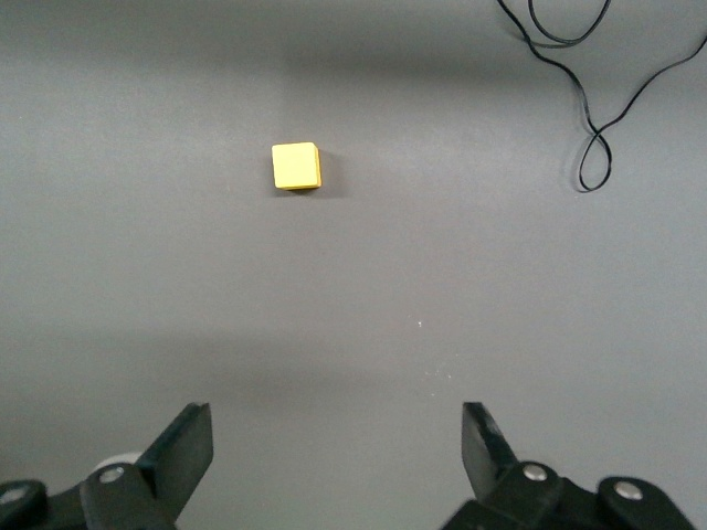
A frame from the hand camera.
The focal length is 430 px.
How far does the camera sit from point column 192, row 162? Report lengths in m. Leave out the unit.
0.556

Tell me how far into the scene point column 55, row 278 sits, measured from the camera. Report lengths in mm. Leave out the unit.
579

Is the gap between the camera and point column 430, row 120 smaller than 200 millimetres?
No

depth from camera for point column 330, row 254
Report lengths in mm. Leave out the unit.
566

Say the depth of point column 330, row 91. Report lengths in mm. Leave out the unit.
542

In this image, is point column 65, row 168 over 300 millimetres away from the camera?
Yes

